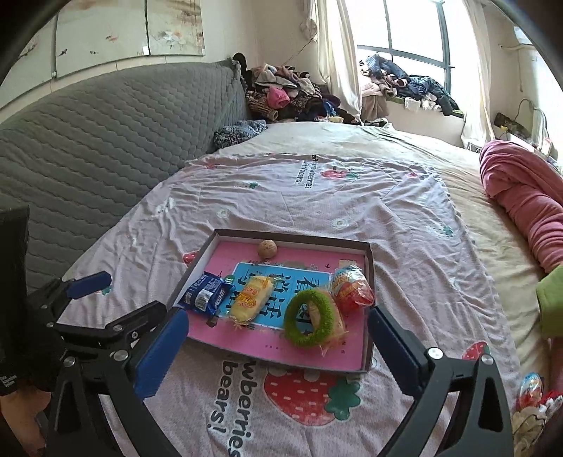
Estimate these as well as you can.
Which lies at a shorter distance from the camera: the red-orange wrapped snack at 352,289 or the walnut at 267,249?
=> red-orange wrapped snack
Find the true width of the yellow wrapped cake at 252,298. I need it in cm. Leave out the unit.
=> 4.0
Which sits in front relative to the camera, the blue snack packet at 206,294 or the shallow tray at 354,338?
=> shallow tray
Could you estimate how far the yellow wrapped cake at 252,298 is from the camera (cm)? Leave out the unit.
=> 30.6
